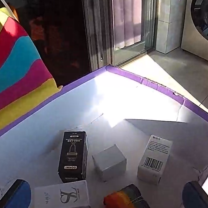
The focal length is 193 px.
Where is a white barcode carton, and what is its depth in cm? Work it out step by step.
Location: (155, 159)
Edge pixels: (142, 155), (166, 164)
Size in pixels = √((166 − 142)² + (164 − 155)²) = 26 px
Physical size ≈ 4.0 cm
Distance from the camera = focal length × physical size / size in pixels = 193 × 4.0 / 26 = 29.7 cm
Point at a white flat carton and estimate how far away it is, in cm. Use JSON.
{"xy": [62, 198], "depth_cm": 25.6}
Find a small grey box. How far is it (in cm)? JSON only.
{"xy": [109, 162], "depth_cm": 29.1}
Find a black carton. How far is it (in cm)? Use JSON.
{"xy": [73, 156], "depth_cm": 30.2}
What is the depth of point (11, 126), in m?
0.255
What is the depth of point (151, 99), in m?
0.315
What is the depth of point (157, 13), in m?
1.267
